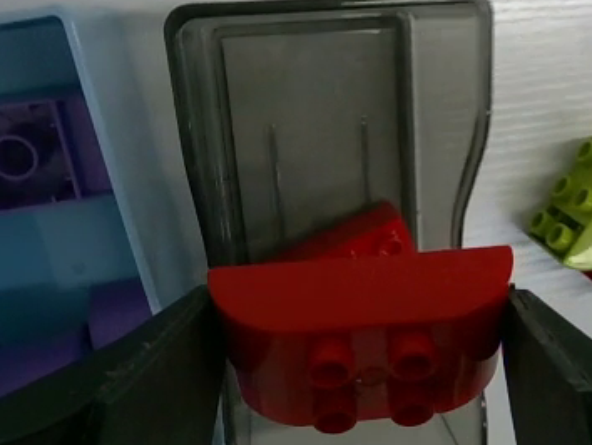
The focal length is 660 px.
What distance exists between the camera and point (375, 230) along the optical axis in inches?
8.76

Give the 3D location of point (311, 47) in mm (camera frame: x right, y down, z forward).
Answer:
(6, -59, 222)

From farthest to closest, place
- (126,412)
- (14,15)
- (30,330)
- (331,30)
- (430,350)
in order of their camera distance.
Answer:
(30,330)
(331,30)
(14,15)
(430,350)
(126,412)

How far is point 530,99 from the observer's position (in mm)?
235

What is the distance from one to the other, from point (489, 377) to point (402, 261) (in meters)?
0.033

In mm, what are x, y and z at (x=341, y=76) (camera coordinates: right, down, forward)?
(16, -51, 226)

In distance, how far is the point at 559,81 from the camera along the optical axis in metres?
0.233

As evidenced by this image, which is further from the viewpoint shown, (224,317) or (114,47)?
(114,47)

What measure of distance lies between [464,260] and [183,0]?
136 mm

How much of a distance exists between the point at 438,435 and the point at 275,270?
0.123m

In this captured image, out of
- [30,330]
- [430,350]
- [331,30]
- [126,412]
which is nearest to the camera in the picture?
[126,412]

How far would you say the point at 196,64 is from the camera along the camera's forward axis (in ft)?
0.707

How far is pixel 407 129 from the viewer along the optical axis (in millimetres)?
234

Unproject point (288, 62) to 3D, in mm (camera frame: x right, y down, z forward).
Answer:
(-2, -54, 223)

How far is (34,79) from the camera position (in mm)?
217

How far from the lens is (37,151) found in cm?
20.5

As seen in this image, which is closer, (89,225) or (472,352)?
(472,352)

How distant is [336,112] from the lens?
23.0 centimetres

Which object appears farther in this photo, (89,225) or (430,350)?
(89,225)

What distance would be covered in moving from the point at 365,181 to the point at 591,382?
161mm

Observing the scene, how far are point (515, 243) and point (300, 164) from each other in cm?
9.2

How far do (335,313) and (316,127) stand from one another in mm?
119

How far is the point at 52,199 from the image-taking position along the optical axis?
0.693ft
